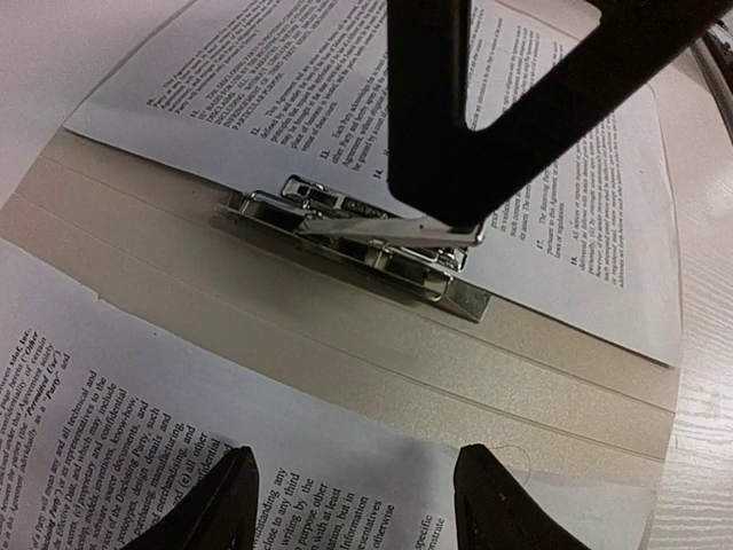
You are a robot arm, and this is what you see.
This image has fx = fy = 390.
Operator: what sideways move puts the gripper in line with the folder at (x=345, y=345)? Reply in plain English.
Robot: Around 4 millimetres to the left.
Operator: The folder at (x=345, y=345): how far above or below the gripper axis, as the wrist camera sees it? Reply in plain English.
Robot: Move 12 millimetres up.
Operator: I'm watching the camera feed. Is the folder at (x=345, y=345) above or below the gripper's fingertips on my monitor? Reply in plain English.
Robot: The folder at (x=345, y=345) appears above the gripper's fingertips in the 2D image.
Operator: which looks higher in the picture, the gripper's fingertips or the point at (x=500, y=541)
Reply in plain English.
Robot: In the picture, the gripper's fingertips appear higher than the point at (x=500, y=541).
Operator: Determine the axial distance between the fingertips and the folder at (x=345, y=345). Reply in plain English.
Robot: 41 millimetres.
